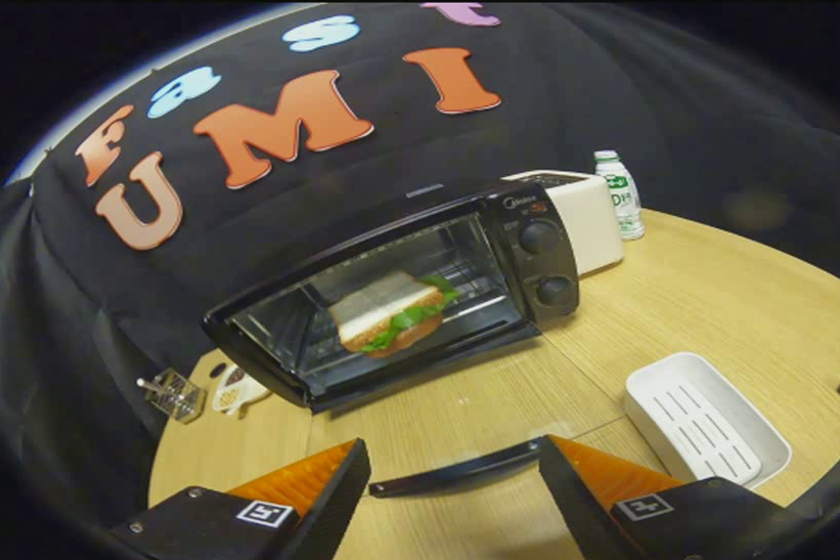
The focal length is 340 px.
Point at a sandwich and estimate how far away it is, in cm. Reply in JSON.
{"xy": [386, 314], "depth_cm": 32.9}
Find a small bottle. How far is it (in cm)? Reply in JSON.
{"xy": [613, 171], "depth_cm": 41.4}
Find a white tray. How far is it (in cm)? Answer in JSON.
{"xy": [709, 432], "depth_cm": 18.6}
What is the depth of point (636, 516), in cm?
6.7
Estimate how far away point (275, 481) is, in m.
0.099
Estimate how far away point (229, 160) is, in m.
0.527
